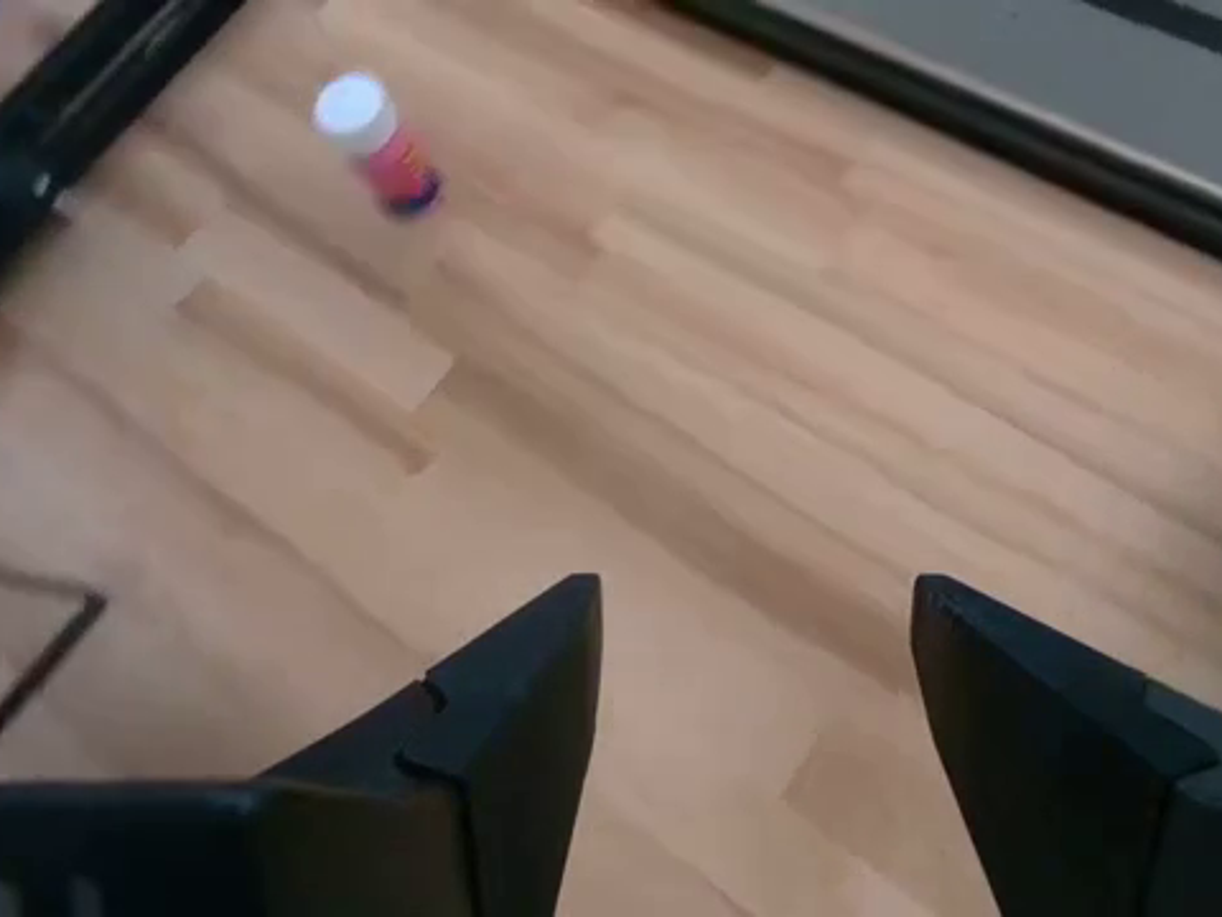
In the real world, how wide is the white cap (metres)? About 0.042 m, judging by the image.
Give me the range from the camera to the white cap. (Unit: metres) Roughly 0.425 m.
